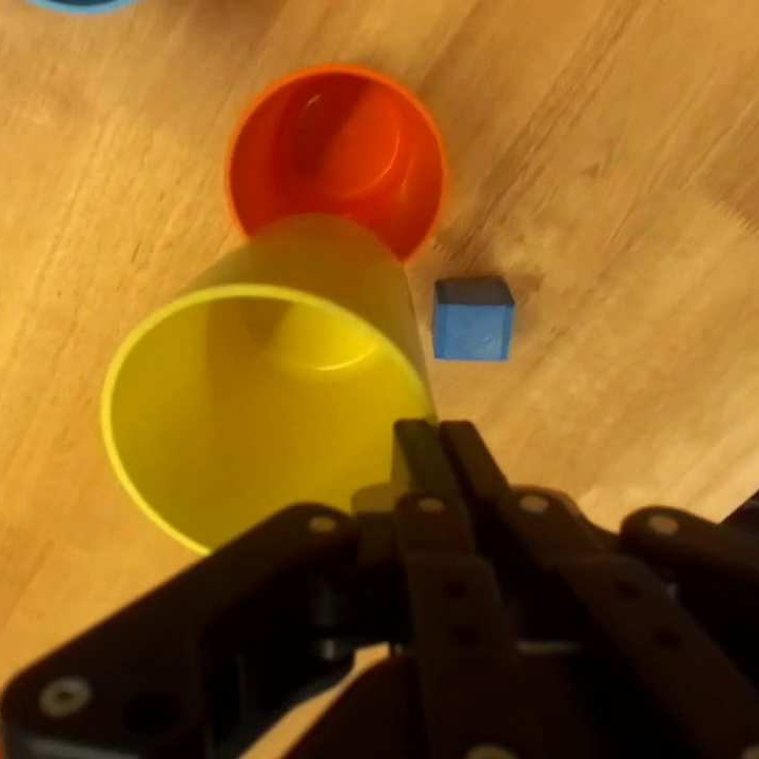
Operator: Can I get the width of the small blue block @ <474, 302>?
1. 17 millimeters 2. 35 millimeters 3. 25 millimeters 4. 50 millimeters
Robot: 2
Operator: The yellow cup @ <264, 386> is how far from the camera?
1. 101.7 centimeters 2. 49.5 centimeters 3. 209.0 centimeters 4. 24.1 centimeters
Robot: 4
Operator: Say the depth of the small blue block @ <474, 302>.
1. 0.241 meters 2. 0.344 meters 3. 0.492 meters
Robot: 2
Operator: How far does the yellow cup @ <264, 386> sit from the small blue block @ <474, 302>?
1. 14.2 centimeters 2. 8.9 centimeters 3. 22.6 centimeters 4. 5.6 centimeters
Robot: 1
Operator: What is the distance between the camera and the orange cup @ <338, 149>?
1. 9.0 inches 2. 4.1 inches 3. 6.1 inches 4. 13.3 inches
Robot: 4
